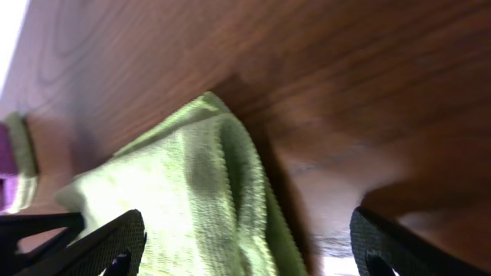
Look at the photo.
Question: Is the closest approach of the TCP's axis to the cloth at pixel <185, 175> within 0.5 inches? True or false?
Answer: False.

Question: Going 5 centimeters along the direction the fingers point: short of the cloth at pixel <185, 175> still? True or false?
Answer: False.

